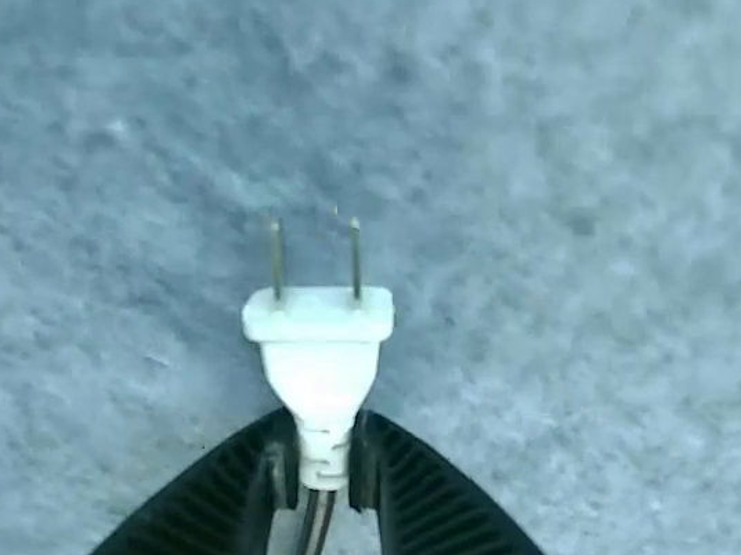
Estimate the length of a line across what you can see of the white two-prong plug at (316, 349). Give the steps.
Physical size ≈ 2.4 cm
Endpoints: (243, 328), (377, 367)
Size in pixels = √((377 − 243)² + (367 − 328)²) = 140 px
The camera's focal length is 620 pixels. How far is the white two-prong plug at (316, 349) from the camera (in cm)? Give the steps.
Distance from the camera = focal length × physical size / size in pixels = 620 × 2.4 / 140 = 10.6 cm
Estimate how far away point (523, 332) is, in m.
0.110
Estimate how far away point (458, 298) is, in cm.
10.8
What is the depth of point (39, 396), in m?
0.122
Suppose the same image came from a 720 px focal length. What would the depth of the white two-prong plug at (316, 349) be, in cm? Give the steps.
Distance from the camera = focal length × physical size / size in pixels = 720 × 2.4 / 140 = 12.3 cm
